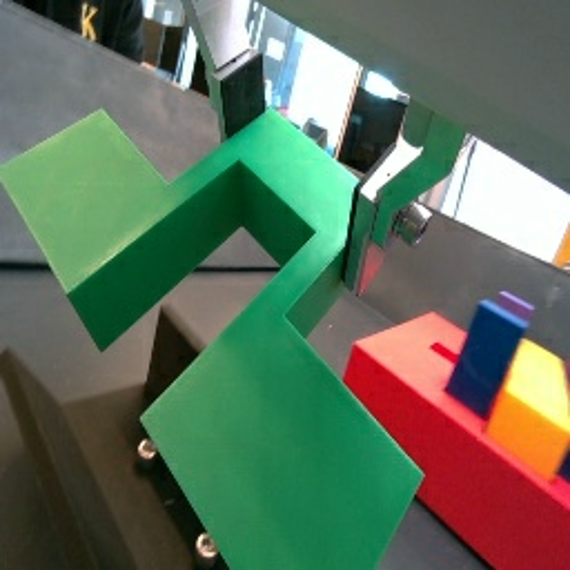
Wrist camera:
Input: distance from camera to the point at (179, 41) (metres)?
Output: 3.221 m
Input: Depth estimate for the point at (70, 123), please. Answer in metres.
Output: 0.345 m
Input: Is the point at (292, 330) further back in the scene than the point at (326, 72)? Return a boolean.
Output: false
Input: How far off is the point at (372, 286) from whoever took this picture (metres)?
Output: 0.574 m
